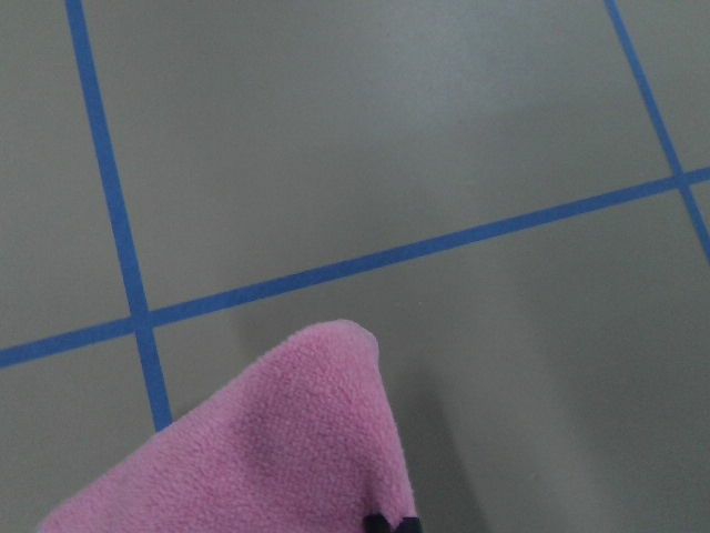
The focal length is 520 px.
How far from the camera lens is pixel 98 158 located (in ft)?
1.045

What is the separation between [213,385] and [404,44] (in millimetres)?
271

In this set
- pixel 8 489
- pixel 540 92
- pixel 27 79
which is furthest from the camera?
pixel 540 92

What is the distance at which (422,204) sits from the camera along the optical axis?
35.2 centimetres

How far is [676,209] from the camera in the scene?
0.391 metres

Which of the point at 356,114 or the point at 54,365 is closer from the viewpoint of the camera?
the point at 54,365

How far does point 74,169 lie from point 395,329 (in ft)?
0.725

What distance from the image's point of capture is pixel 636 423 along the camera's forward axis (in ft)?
1.138

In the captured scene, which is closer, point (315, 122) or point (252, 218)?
point (252, 218)

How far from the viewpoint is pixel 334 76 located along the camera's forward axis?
36.1 cm

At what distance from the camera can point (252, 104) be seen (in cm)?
34.5

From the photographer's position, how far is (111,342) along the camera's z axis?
297mm

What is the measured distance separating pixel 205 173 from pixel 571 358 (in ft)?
0.887

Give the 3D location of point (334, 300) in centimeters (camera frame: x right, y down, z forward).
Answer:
(-1.3, 1.9, 32.6)

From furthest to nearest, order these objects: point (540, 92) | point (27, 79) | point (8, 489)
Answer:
point (540, 92) → point (27, 79) → point (8, 489)

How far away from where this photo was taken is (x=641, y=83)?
0.411 m

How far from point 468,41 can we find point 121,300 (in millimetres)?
304

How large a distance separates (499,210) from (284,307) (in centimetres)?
16.5

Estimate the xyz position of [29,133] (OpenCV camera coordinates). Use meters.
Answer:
(-0.199, -0.083, 0.314)

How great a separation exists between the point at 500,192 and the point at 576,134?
82 millimetres

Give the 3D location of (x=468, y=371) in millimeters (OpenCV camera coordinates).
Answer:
(73, 66, 333)

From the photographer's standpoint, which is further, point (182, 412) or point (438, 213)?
point (438, 213)

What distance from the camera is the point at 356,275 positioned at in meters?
0.333
